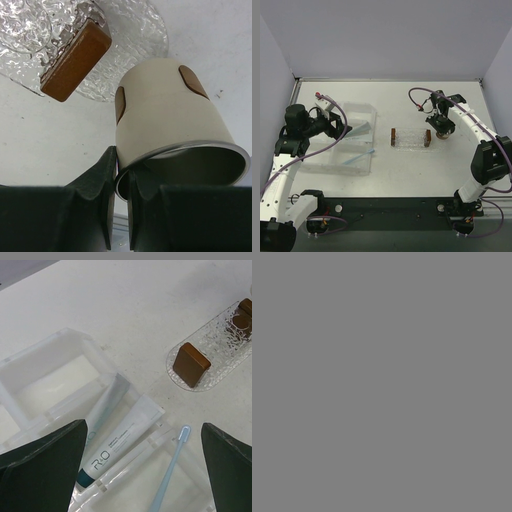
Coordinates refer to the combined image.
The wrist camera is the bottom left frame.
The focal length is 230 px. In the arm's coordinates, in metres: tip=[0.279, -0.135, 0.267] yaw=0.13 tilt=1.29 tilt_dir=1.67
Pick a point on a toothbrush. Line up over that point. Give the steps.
Toothbrush: pixel (165, 484)
Spot straight below the gripper: (134, 463)
Error right in the image ~ 0.050 m
Error up in the image ~ -0.024 m
Image right, in the arm's axes = (cos(yaw), sin(yaw)) = (cos(0.13), sin(0.13)) = (0.992, 0.130)
Image up, in the arm's axes = (-sin(yaw), cos(yaw)) = (-0.130, 0.992)
Move = error right * image right + error up * image up = 0.050 * (0.992, 0.130) + (-0.024) * (-0.130, 0.992) = (0.053, -0.017) m
Goal = tip + move = (0.279, -0.135) + (0.053, -0.017) = (0.332, -0.152) m
Length of the move = sqrt(0.053**2 + (-0.017)**2) = 0.056 m
Lined up before the move (within 0.02 m)? 0.056 >= 0.02, so no
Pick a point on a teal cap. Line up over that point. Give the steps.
Teal cap: pixel (86, 477)
Spot straight below the gripper: (134, 463)
Error right in the image ~ -0.071 m
Error up in the image ~ -0.018 m
Image right, in the arm's axes = (cos(yaw), sin(yaw)) = (cos(0.13), sin(0.13)) = (0.992, 0.130)
Image up, in the arm's axes = (-sin(yaw), cos(yaw)) = (-0.130, 0.992)
Move = error right * image right + error up * image up = -0.071 * (0.992, 0.130) + (-0.018) * (-0.130, 0.992) = (-0.068, -0.027) m
Goal = tip + move = (0.279, -0.135) + (-0.068, -0.027) = (0.211, -0.162) m
Length of the move = sqrt((-0.068)**2 + (-0.027)**2) = 0.073 m
Lined up before the move (within 0.02 m)? 0.073 >= 0.02, so no
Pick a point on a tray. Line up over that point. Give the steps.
Tray: pixel (224, 346)
Spot straight below the gripper: (134, 463)
Error right in the image ~ 0.186 m
Error up in the image ~ 0.262 m
Image right, in the arm's axes = (cos(yaw), sin(yaw)) = (cos(0.13), sin(0.13)) = (0.992, 0.130)
Image up, in the arm's axes = (-sin(yaw), cos(yaw)) = (-0.130, 0.992)
Move = error right * image right + error up * image up = 0.186 * (0.992, 0.130) + 0.262 * (-0.130, 0.992) = (0.150, 0.284) m
Goal = tip + move = (0.279, -0.135) + (0.150, 0.284) = (0.429, 0.149) m
Length of the move = sqrt(0.150**2 + 0.284**2) = 0.321 m
Lined up before the move (within 0.02 m)? 0.321 >= 0.02, so no
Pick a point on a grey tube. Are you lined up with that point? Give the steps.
Grey tube: pixel (108, 404)
Spot straight below the gripper: (134, 463)
Error right in the image ~ -0.044 m
Error up in the image ~ 0.090 m
Image right, in the arm's axes = (cos(yaw), sin(yaw)) = (cos(0.13), sin(0.13)) = (0.992, 0.130)
Image up, in the arm's axes = (-sin(yaw), cos(yaw)) = (-0.130, 0.992)
Move = error right * image right + error up * image up = -0.044 * (0.992, 0.130) + 0.090 * (-0.130, 0.992) = (-0.055, 0.084) m
Goal = tip + move = (0.279, -0.135) + (-0.055, 0.084) = (0.224, -0.051) m
Length of the move = sqrt((-0.055)**2 + 0.084**2) = 0.100 m
Lined up (within 0.02 m)? 0.100 >= 0.02, so no
